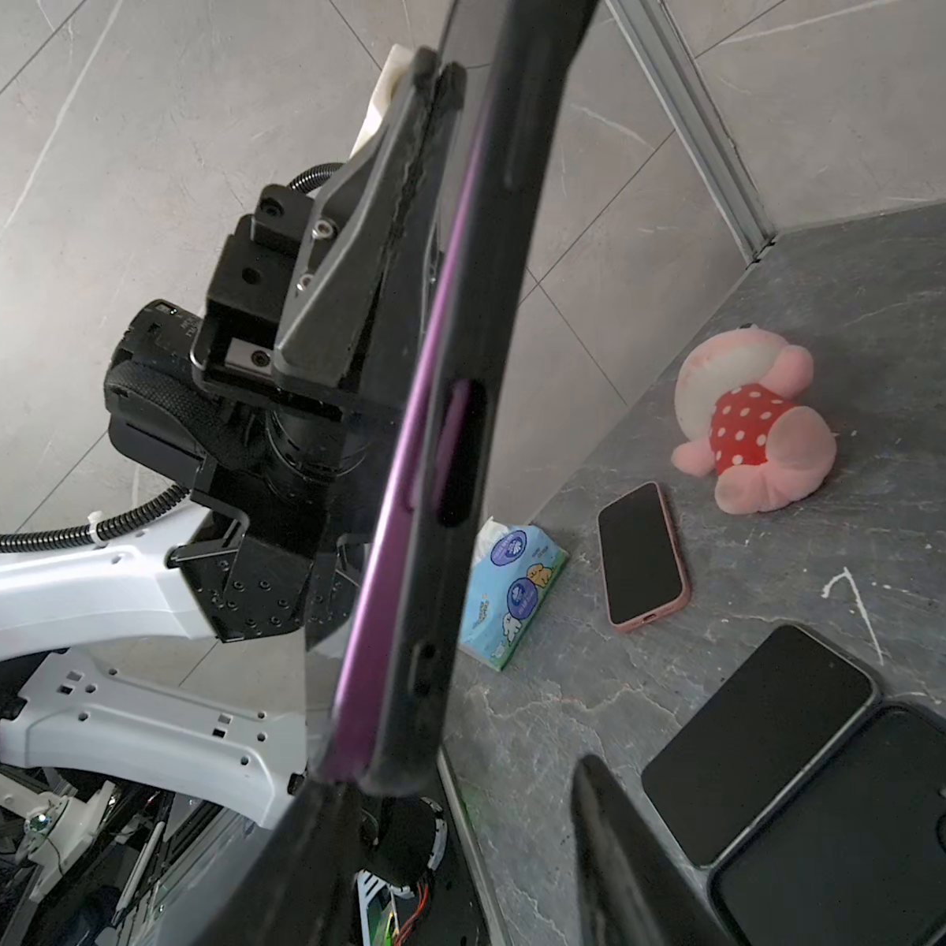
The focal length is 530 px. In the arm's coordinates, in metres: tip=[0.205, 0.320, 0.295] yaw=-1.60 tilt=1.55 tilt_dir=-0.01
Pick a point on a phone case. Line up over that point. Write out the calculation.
Phone case: at (854, 872)
Going straight down, the gripper lands: below the picture
Error right in the picture ≈ 0.018 m
Error up in the picture ≈ 0.086 m
Picture right, in the arm's axes = (cos(yaw), sin(yaw)) = (cos(-1.60), sin(-1.60)) = (-0.029, -1.000)
Picture up, in the arm's axes = (-sin(yaw), cos(yaw)) = (1.000, -0.029)
Move = error right × picture right + error up × picture up = 0.018 × (-0.029, -1.000) + 0.086 × (1.000, -0.029) = (0.085, -0.020) m
Target = tip + move = (0.205, 0.320) + (0.085, -0.020) = (0.290, 0.300) m
Length of the move = √(0.085² + (-0.020)²) = 0.087 m
Lined up before moving (within 0.02 m)? 0.087 ≥ 0.02, so no
